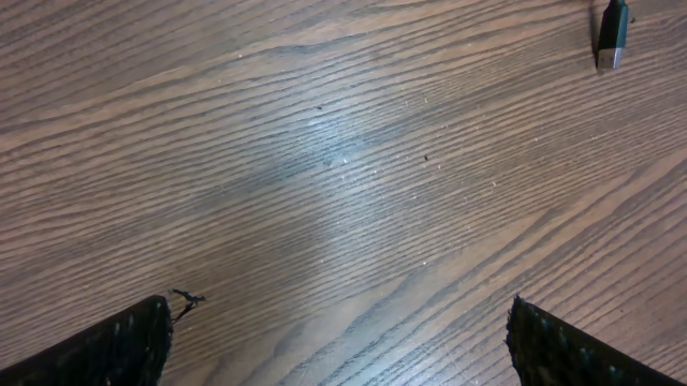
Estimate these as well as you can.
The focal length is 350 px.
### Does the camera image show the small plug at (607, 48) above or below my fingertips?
above

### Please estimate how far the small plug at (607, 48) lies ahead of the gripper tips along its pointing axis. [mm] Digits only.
179

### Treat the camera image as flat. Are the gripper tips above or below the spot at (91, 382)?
above

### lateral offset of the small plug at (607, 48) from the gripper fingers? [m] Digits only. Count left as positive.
-0.176

